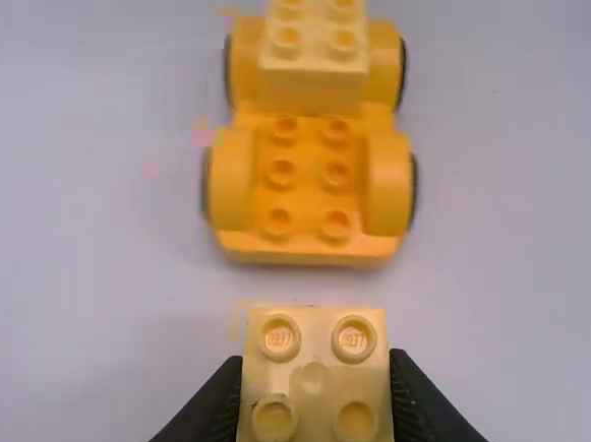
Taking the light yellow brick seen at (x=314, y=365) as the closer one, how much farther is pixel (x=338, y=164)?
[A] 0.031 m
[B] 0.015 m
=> [A] 0.031 m
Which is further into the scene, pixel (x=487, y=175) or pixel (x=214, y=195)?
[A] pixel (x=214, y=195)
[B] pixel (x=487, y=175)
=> [B] pixel (x=487, y=175)
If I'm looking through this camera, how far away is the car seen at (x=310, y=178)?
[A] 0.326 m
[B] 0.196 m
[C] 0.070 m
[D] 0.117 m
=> [D] 0.117 m
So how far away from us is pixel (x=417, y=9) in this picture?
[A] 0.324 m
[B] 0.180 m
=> [B] 0.180 m
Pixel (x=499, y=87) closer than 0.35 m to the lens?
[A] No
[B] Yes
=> [B] Yes
